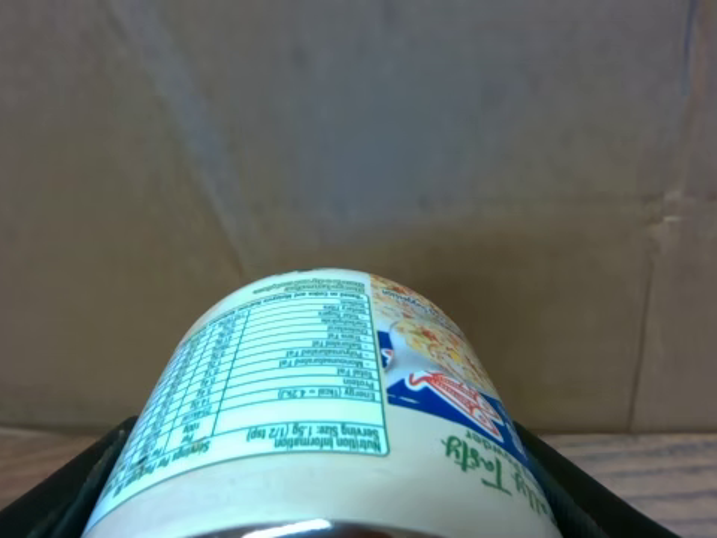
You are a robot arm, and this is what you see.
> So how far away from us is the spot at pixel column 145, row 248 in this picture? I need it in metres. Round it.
0.19 metres
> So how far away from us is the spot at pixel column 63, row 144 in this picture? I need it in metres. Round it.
0.16 metres
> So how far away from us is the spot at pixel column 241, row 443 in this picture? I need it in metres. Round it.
0.06 metres
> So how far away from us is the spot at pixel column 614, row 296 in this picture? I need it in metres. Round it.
0.18 metres
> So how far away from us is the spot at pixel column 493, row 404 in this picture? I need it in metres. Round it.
0.08 metres
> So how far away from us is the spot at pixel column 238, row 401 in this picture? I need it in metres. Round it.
0.07 metres
